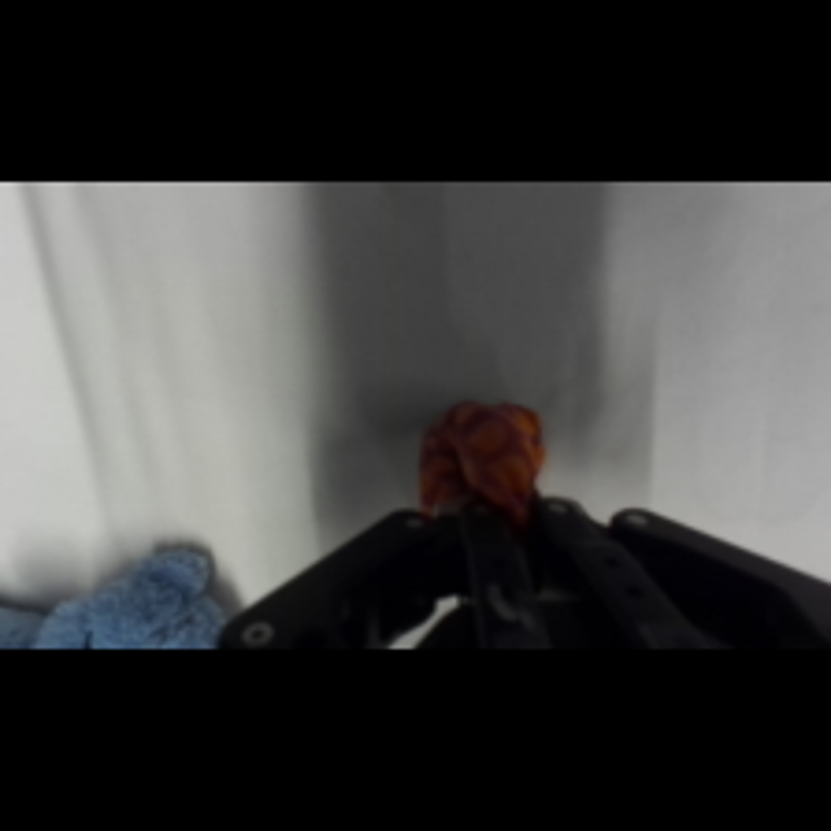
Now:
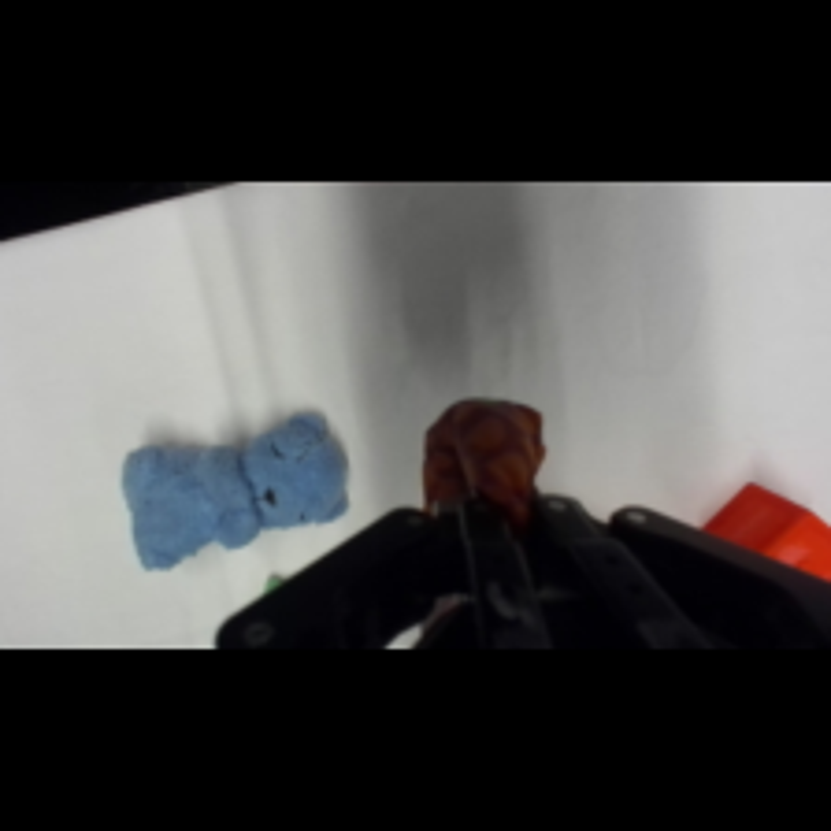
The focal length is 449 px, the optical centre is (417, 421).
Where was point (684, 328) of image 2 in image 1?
out of view
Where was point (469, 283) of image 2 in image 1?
[482, 346]
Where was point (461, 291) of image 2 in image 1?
[468, 358]
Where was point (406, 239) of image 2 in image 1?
[372, 254]
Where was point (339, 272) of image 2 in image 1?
[242, 305]
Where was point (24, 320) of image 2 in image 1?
out of view
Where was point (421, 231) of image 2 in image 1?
[401, 243]
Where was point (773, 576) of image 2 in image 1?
on the gripper
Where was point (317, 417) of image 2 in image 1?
[192, 560]
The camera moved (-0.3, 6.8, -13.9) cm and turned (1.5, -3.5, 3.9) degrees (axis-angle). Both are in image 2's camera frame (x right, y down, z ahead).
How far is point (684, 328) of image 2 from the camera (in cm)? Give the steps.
Match in image 1: out of view, so can't triangulate
Depth by eye ≈ 30.8 cm
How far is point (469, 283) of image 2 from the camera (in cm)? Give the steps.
Match in image 1: (482, 346)
Lens distortion: small
Corrected for the turn = (482, 346) rotated by (-1.5, 3.5, -3.9) degrees = (505, 352)
Disparity in y = 352 − 283 = 69 px
Pixels from centre = 352 − 421 = -69 px
Depth = (focal length × move down − pixels from centre × move ahead) ÷ disparity = (449 × 6.8 − (-69) × (-13.9)) ÷ 69 = (3053.2 − 959.1) ÷ 69 = 2094.1 ÷ 69 = 30.3 cm
